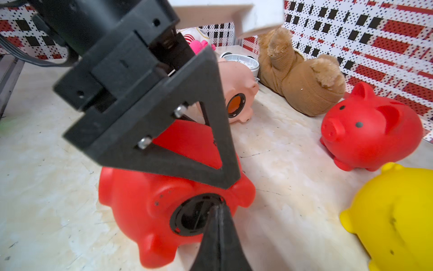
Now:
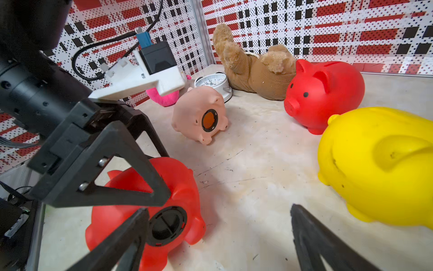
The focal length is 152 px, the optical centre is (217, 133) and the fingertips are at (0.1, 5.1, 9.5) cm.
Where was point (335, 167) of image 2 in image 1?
[391, 228]
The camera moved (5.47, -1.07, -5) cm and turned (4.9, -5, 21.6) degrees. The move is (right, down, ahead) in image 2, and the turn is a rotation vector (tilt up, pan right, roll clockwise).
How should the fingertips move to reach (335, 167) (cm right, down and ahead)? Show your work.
Same point in image 1: (391, 228)
Lens distortion: small
Corrected for the turn = (391, 228) rotated by (-4.9, 5, -21.6) degrees = (465, 173)
Parallax in x = 465 - 335 = 130 px
Pixels from centre = 465 - 217 = 248 px
Depth = (focal length · move right - pixels from centre · move ahead) / parallax = (152 · 5.47 - 248 · (-5)) / 130 = (831.44 - (-1240)) / 130 = 2071.44 / 130 = 15.9 cm
Right of the camera ≈ 12.3 cm
Down from the camera ≈ 3.4 cm
From the fingertips = (right, down, depth) - fingertips = (12.3, 3.4, 15.9) - (0.1, 5.1, 9.5) = (12.2, -1.7, 6.4) cm
Between the fingers? no
